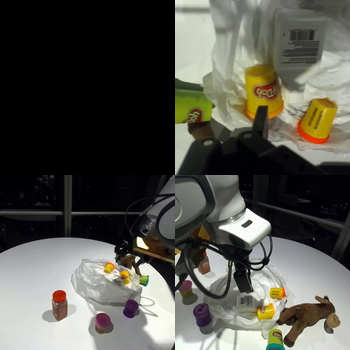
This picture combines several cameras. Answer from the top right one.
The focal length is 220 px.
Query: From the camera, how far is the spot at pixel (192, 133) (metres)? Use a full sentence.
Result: In camera coordinates, the spot at pixel (192, 133) has a depth of 0.309 metres.
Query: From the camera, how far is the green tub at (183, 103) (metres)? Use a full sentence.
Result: In camera coordinates, the green tub at (183, 103) has a depth of 0.262 metres.
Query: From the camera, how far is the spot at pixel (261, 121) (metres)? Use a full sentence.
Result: In camera coordinates, the spot at pixel (261, 121) has a depth of 0.131 metres.
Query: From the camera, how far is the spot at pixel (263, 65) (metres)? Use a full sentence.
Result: In camera coordinates, the spot at pixel (263, 65) has a depth of 0.285 metres.
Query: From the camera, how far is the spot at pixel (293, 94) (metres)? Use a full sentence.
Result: In camera coordinates, the spot at pixel (293, 94) has a depth of 0.292 metres.
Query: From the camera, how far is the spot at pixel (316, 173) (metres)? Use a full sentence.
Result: In camera coordinates, the spot at pixel (316, 173) has a depth of 0.079 metres.
